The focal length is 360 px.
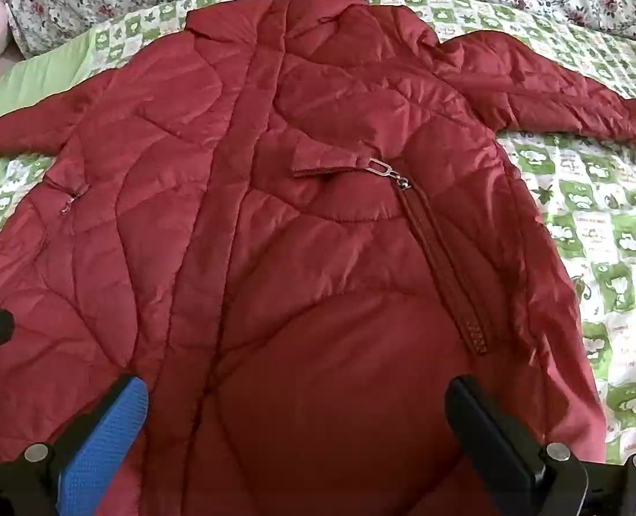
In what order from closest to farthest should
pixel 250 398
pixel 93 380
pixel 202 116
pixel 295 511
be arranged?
pixel 295 511
pixel 250 398
pixel 93 380
pixel 202 116

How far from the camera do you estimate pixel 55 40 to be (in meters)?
0.547

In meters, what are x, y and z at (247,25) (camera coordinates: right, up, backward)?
(-0.091, 0.320, -0.408)

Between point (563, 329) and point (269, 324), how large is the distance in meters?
0.157

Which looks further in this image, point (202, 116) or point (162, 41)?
point (162, 41)

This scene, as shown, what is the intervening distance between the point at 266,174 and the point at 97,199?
161mm

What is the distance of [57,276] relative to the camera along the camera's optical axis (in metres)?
0.244

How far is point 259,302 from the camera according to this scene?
21.1cm

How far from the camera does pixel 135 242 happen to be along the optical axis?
0.254 meters

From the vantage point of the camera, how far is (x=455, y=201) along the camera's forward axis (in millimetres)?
216

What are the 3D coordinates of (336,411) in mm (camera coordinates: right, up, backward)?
(9, -69, -150)

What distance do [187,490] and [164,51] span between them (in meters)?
0.485

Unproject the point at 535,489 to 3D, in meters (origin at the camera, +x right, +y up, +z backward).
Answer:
(0.050, -0.050, -0.056)

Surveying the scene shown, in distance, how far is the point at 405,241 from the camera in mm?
209

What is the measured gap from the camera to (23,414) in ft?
0.551

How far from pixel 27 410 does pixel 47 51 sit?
85.4cm

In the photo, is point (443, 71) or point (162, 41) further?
point (162, 41)

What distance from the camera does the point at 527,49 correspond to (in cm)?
32.7

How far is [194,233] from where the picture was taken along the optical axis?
25.8 centimetres

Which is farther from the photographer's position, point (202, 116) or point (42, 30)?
point (42, 30)

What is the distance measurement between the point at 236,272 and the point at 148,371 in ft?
0.300

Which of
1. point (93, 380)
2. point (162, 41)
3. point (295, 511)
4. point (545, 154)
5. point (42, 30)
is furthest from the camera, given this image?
point (42, 30)

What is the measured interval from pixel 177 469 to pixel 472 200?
0.789ft
